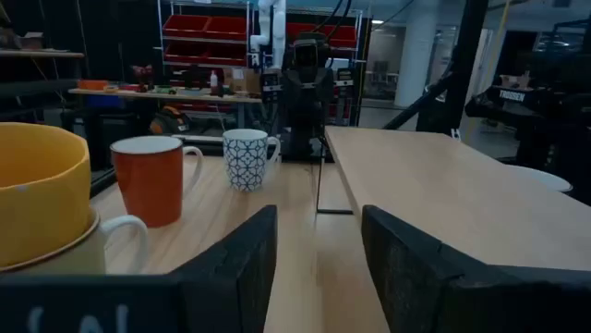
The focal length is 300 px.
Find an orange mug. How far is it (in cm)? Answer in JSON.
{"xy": [146, 155], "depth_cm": 39.6}
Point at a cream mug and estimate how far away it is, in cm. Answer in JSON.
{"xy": [78, 258], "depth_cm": 21.9}
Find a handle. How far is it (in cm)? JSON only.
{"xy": [127, 220], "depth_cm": 28.6}
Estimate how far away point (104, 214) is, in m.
0.466
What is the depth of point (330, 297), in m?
0.330
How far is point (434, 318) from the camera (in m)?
0.063
